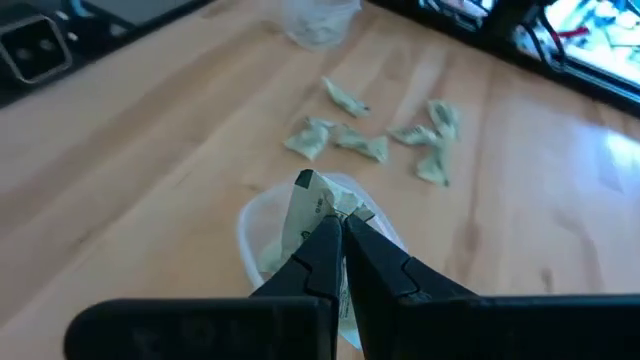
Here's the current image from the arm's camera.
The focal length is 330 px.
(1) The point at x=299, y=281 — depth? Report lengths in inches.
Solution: 2.5 inches
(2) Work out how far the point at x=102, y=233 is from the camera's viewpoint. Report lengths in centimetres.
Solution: 20.8 centimetres
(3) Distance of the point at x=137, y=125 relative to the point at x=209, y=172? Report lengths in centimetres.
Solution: 7.6 centimetres
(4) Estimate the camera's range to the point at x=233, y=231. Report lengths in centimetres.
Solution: 22.8 centimetres
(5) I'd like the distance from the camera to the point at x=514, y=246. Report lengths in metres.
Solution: 0.274 metres
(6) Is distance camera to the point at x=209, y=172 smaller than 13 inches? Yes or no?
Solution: yes
